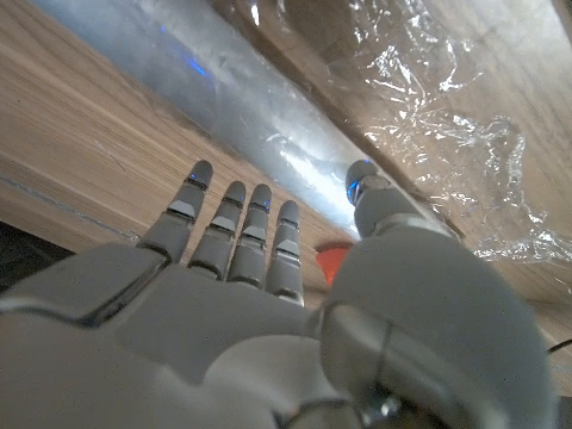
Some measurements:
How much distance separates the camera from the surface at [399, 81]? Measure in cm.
14.7 cm
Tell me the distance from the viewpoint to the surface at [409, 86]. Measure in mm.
148 mm
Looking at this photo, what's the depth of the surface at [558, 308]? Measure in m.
0.300 m
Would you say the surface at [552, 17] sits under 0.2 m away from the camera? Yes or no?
yes
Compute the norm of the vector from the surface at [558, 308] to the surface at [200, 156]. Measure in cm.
39.8 cm
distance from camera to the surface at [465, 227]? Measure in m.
0.227 m
